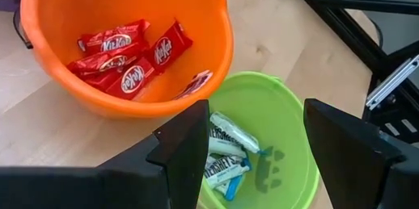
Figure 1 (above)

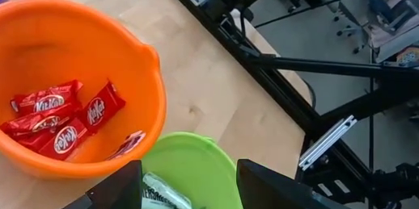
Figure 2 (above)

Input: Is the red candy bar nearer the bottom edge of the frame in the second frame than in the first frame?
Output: yes
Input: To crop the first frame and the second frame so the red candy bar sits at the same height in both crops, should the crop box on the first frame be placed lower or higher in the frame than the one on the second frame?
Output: higher
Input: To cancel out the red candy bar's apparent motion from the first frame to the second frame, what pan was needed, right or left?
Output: left
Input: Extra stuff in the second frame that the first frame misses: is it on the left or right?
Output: right
